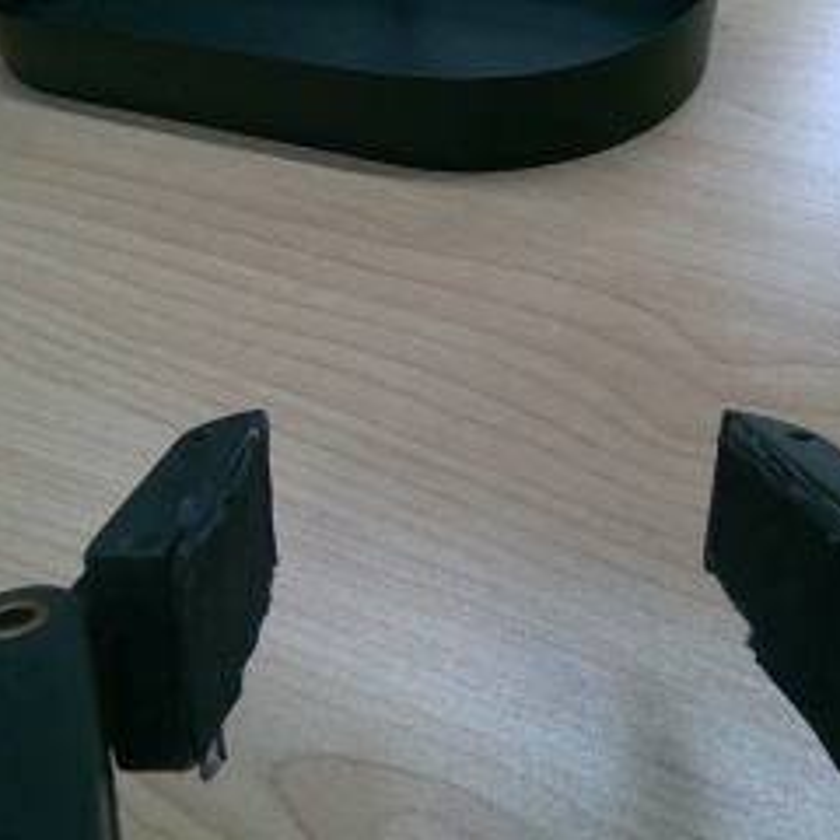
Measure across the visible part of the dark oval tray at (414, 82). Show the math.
True size: about 24.1 cm
Edge pixels: (29, 85), (694, 85)
Size in pixels = 694 - 29 = 665 px
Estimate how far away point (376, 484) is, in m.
0.165
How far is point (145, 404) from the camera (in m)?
0.185
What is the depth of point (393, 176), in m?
0.234
